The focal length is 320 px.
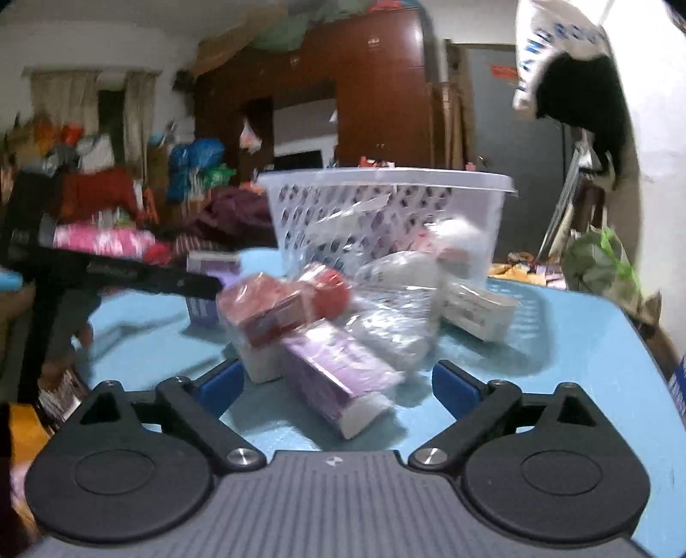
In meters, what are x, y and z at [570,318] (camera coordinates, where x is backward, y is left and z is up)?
(-0.261, -0.233, -0.031)

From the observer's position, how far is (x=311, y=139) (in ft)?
10.41

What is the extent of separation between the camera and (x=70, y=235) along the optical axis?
122.1cm

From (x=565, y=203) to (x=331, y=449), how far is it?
6.225 ft

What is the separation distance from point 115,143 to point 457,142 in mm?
3667

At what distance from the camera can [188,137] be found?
3272mm

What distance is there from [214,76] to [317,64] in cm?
140.8

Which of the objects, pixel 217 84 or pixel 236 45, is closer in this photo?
pixel 236 45

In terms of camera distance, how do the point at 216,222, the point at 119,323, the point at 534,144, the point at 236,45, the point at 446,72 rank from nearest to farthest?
the point at 119,323 → the point at 216,222 → the point at 534,144 → the point at 446,72 → the point at 236,45

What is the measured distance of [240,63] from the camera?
8.718 feet

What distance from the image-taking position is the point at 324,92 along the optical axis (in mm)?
2682

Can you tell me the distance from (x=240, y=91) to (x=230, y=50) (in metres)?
0.60

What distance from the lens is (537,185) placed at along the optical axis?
2152 millimetres

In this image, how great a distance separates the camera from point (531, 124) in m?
2.00

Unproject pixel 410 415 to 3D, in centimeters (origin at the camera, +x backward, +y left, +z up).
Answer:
(-16.4, -3.9, -7.0)

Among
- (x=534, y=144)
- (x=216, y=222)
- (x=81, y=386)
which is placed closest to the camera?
(x=81, y=386)

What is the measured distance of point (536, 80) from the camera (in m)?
0.79

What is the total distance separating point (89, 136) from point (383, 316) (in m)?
3.62

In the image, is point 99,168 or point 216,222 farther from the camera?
point 99,168

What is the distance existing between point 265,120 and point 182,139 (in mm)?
1048

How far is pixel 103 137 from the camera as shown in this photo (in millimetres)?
2315

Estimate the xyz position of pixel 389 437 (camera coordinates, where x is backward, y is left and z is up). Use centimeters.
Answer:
(-15.0, -2.5, -7.6)

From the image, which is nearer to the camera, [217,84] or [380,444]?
[380,444]
